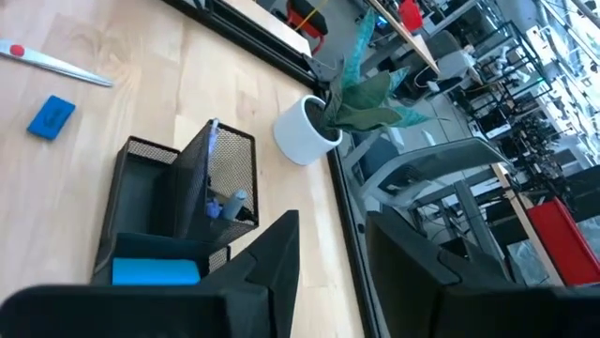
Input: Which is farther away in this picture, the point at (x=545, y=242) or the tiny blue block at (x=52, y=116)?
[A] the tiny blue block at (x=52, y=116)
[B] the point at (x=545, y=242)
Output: [B] the point at (x=545, y=242)
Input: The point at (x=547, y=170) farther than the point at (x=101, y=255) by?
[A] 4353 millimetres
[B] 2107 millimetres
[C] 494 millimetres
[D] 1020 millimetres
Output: [B] 2107 millimetres
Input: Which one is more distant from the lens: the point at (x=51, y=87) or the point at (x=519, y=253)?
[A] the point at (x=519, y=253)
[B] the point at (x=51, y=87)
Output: [A] the point at (x=519, y=253)
